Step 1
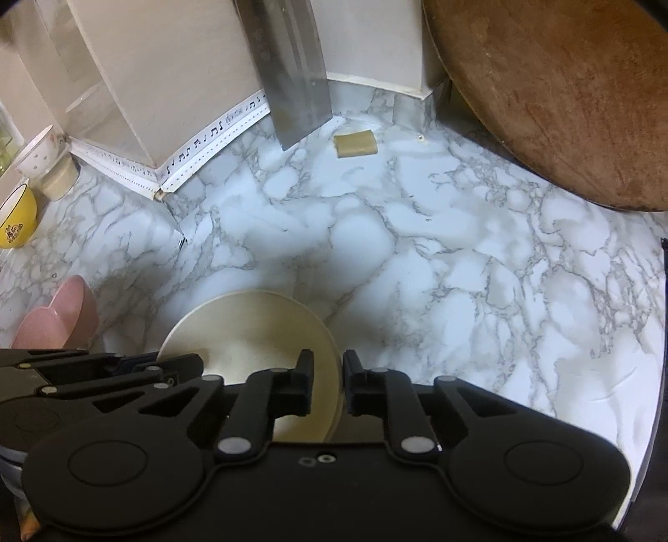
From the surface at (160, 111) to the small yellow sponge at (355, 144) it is 21 centimetres.
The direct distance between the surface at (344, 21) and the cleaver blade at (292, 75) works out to 9 centimetres.
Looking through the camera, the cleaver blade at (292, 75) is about 29 centimetres away.
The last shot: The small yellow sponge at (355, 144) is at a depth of 32 centimetres.
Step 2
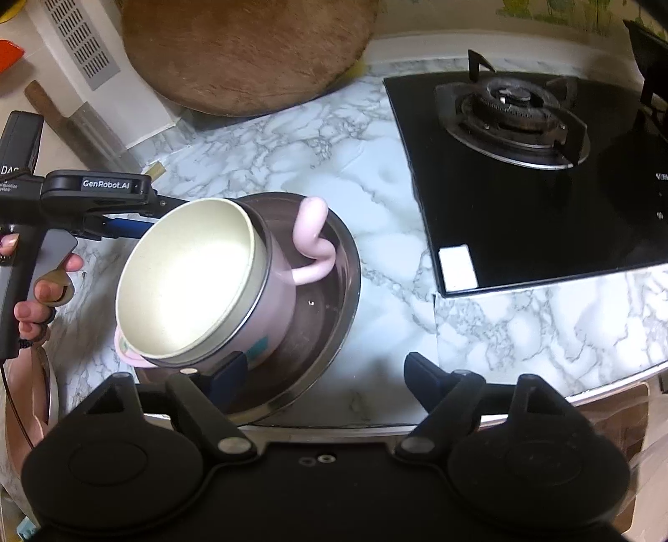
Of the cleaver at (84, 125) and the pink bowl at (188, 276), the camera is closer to the pink bowl.
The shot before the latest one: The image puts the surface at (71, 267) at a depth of 31 centimetres.
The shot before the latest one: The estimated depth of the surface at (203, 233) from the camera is 30 centimetres.
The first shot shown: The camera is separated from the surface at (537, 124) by 23 centimetres.
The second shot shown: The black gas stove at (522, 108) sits 26 centimetres from the camera.
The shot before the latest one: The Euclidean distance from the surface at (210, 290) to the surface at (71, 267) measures 25 centimetres.
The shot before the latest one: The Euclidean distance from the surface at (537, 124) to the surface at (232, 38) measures 32 centimetres.
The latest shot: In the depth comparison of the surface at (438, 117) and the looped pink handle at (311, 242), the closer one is the looped pink handle at (311, 242).
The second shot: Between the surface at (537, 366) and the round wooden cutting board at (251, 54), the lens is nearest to the surface at (537, 366).
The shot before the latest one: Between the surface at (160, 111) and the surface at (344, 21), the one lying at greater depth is the surface at (344, 21).
